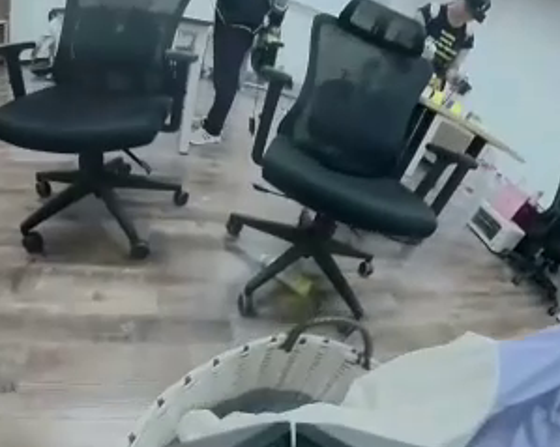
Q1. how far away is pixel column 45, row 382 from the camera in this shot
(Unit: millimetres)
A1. That's 486 millimetres.

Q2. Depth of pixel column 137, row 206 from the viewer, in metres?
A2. Depth: 1.137 metres.

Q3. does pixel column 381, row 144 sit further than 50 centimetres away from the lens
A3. yep

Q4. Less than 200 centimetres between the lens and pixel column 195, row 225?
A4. yep

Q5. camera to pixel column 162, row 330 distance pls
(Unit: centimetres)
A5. Maybe 71.3 centimetres.

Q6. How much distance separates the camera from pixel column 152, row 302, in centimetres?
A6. Maybe 78.1 centimetres.

